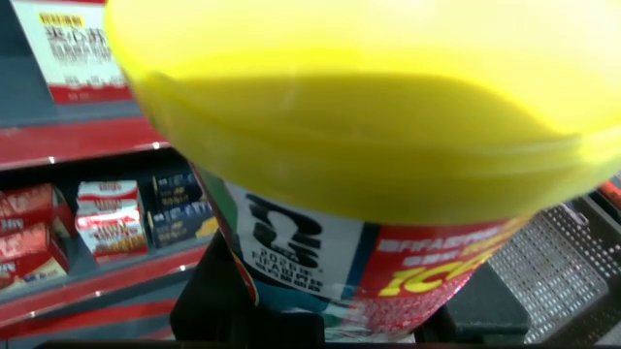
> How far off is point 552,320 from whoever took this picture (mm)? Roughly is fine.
530
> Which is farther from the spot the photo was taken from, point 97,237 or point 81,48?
point 97,237
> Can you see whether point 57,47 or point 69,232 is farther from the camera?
point 69,232
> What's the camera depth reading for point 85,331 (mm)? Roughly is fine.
885
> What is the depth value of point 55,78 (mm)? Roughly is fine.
345
